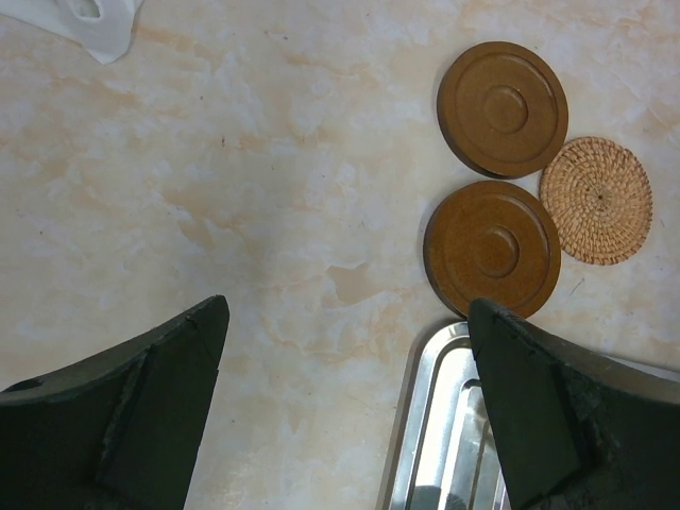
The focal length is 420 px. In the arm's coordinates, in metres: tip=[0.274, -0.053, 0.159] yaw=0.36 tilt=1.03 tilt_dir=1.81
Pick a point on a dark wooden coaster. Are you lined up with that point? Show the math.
Dark wooden coaster: at (492, 241)
Going straight down, the gripper lands at: (308, 312)
Gap right in the picture ≈ 0.139 m
Gap up in the picture ≈ 0.054 m
Picture right, in the arm's axes = (cos(yaw), sin(yaw)) = (cos(0.36), sin(0.36)) = (0.936, 0.352)
Picture up, in the arm's axes = (-sin(yaw), cos(yaw)) = (-0.352, 0.936)
Move = gap right · picture right + gap up · picture up = 0.139 · (0.936, 0.352) + 0.054 · (-0.352, 0.936) = (0.111, 0.099) m
Target = tip + move = (0.274, -0.053) + (0.111, 0.099) = (0.385, 0.046) m
Distance to move = √(0.111² + 0.099²) = 0.149 m
Lined up (within 0.02 m)? 0.149 ≥ 0.02, so no
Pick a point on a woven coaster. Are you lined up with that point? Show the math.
Woven coaster: at (596, 191)
Going straight down, the gripper lands at: (308, 312)
Gap right in the picture ≈ 0.236 m
Gap up in the picture ≈ 0.099 m
Picture right, in the arm's axes = (cos(yaw), sin(yaw)) = (cos(0.36), sin(0.36)) = (0.936, 0.352)
Picture up, in the arm's axes = (-sin(yaw), cos(yaw)) = (-0.352, 0.936)
Move = gap right · picture right + gap up · picture up = 0.236 · (0.936, 0.352) + 0.099 · (-0.352, 0.936) = (0.186, 0.176) m
Target = tip + move = (0.274, -0.053) + (0.186, 0.176) = (0.460, 0.123) m
Distance to move = √(0.186² + 0.176²) = 0.256 m
Lined up (within 0.02 m)? 0.256 ≥ 0.02, so no
